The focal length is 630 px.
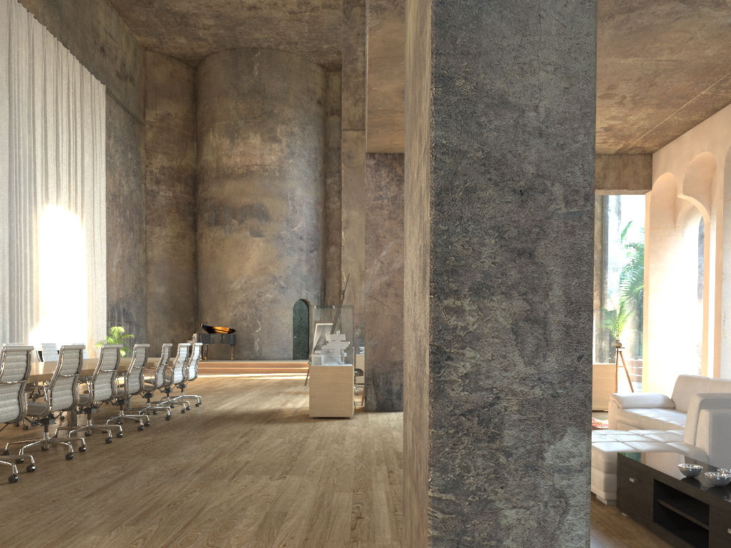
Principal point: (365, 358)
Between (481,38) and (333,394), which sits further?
(333,394)

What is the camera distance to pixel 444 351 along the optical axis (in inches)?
67.1

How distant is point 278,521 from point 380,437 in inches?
131

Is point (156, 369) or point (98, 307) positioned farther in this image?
point (98, 307)

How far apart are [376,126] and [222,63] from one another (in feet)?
56.9

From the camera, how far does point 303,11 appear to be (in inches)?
789

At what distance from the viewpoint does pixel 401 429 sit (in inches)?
298

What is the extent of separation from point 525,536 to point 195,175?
81.9 feet

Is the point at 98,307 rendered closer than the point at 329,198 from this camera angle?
Yes

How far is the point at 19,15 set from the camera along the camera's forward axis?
46.4 feet

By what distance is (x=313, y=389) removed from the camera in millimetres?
8491

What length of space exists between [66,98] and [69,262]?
4248mm

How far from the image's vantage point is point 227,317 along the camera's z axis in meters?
22.9

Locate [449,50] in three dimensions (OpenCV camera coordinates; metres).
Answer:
(0.22, -0.83, 1.68)

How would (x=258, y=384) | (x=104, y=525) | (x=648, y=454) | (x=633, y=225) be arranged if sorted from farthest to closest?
1. (x=633, y=225)
2. (x=258, y=384)
3. (x=648, y=454)
4. (x=104, y=525)

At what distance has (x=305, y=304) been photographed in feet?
77.9

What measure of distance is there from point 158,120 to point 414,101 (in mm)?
23530

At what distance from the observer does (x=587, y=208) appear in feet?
5.56

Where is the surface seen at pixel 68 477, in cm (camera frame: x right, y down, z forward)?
(-232, 92, 489)

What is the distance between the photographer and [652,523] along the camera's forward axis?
11.4 ft

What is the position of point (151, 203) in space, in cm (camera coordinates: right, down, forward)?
(-783, -571, 2296)

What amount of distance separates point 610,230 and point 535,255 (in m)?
27.2

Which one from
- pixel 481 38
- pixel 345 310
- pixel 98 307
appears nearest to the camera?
pixel 481 38
